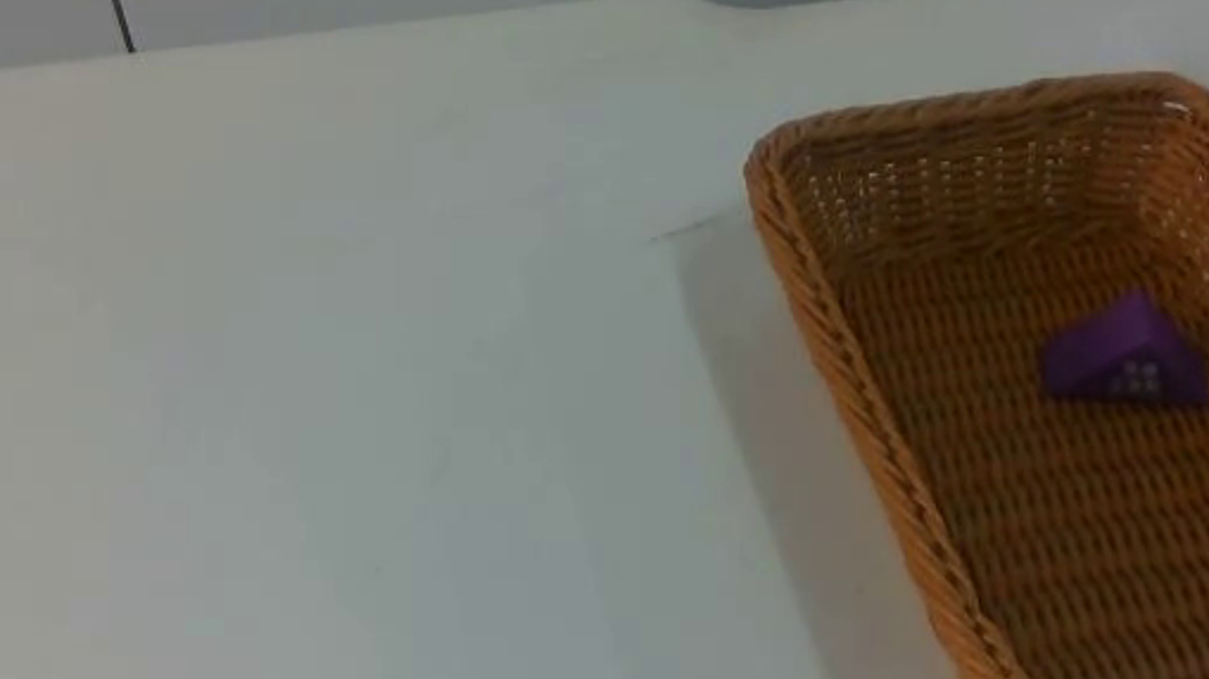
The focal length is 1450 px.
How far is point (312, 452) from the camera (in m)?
0.563
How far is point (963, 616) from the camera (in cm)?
43.5
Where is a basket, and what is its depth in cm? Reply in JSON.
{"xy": [870, 421], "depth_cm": 48.4}
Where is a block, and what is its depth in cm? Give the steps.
Position in the image: (1124, 359)
Edges: (1122, 401), (1130, 292)
Size in pixels = √((1130 − 1122)² + (401 − 292)²) = 109 px
Physical size ≈ 4.1 cm
Distance = focal length × physical size / size in pixels = 1450 × 4.1 / 109 = 54.5 cm
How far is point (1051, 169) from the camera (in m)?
0.612
